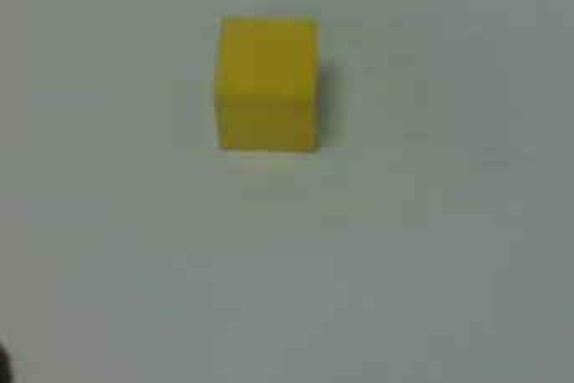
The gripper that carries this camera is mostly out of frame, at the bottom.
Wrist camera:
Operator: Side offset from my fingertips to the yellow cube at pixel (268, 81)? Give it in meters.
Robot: left by 0.016 m
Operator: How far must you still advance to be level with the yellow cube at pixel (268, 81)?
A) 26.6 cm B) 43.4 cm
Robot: A)
